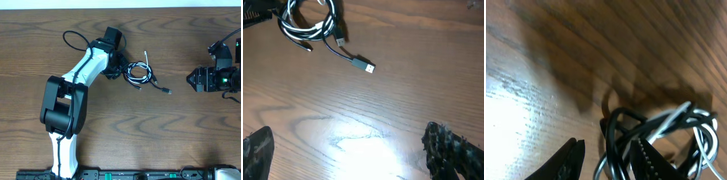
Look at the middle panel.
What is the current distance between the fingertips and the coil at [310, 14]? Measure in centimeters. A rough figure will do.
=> 32 centimeters
